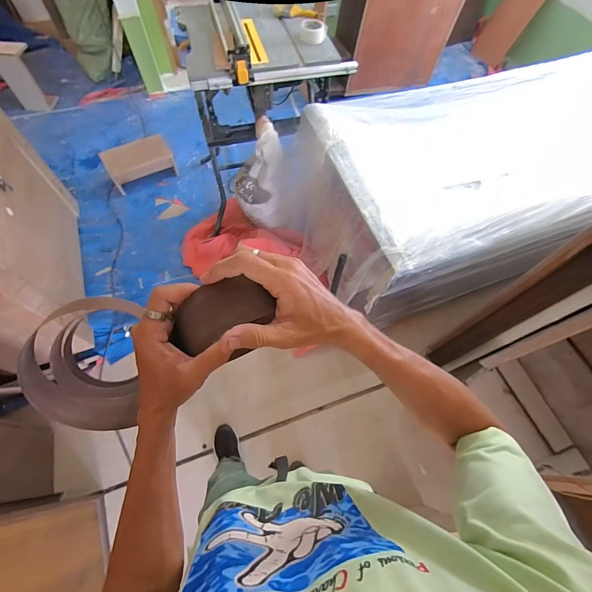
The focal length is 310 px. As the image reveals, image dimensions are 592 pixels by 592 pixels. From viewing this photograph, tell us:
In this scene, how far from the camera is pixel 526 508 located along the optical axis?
0.821 ft

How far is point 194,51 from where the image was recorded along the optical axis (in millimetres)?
1255

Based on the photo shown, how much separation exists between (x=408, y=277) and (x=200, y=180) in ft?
5.511

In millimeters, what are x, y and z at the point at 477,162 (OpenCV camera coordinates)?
(811, -594, 1367)

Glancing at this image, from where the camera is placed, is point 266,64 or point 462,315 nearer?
point 266,64

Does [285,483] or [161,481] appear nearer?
[161,481]

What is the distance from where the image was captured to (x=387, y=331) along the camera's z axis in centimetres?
181.6

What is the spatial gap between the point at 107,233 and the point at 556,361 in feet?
7.401

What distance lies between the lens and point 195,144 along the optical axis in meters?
2.359

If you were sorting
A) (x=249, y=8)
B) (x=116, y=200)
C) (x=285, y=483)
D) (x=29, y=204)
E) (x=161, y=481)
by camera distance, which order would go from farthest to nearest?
(x=116, y=200)
(x=249, y=8)
(x=29, y=204)
(x=285, y=483)
(x=161, y=481)

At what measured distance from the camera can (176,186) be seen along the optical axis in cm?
211.4

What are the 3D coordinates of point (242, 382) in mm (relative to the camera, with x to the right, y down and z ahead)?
(-256, 412, 1459)

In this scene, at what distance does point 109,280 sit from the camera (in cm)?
169.9

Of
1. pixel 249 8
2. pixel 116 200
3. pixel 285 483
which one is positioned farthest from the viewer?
pixel 116 200

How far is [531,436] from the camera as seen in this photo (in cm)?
139.7

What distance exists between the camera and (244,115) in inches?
95.56

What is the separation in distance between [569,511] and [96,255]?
98.90 inches

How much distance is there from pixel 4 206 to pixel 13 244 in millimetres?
171

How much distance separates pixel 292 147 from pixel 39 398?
134.2 cm

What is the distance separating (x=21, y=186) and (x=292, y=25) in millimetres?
1369

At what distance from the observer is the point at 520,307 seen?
40.33 inches

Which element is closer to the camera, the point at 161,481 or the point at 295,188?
the point at 161,481

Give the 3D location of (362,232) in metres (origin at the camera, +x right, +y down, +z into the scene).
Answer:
(0.231, -0.223, 1.070)
